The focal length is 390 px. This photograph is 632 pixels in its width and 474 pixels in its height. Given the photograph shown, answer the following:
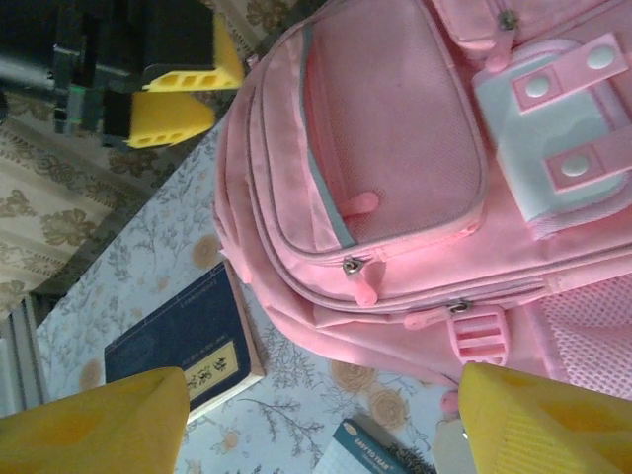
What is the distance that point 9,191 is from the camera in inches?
18.90

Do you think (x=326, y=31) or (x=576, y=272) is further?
(x=326, y=31)

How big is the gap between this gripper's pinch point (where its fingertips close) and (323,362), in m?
0.24

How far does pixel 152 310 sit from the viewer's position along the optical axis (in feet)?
1.43

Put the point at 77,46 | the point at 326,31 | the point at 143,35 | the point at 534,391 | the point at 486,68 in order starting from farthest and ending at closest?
the point at 326,31
the point at 486,68
the point at 143,35
the point at 77,46
the point at 534,391

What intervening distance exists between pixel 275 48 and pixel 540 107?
8.74 inches

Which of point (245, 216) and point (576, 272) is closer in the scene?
point (576, 272)

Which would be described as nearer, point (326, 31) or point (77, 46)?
point (77, 46)

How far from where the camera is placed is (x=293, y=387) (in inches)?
12.74

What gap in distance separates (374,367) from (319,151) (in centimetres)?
16.3

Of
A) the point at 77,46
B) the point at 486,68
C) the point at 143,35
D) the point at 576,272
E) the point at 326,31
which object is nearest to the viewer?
the point at 77,46

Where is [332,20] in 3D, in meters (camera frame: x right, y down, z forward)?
(0.011, -0.184, 0.326)

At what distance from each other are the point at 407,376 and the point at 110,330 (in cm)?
36.5

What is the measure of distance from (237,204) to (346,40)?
0.16m

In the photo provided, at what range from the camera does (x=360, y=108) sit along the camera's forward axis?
0.29 m

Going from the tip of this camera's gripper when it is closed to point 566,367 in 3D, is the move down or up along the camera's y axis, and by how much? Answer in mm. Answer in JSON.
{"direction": "down", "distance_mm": 39}

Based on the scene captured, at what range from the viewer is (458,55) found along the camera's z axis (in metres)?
0.27

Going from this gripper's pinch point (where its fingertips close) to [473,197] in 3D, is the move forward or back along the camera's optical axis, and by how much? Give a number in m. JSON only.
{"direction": "forward", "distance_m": 0.140}

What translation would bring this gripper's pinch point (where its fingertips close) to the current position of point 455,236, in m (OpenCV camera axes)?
(0.086, -0.036, 0.152)

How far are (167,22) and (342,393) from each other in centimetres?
27.5

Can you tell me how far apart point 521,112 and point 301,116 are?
0.15m

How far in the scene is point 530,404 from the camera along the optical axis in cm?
6.9

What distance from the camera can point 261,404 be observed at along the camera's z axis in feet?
1.09

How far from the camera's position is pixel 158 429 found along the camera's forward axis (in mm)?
79

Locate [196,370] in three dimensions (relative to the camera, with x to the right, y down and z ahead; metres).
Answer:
(-0.116, 0.126, 0.362)

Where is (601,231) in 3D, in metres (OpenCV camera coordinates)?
(0.158, -0.003, 0.213)

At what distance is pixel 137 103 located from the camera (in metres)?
0.26
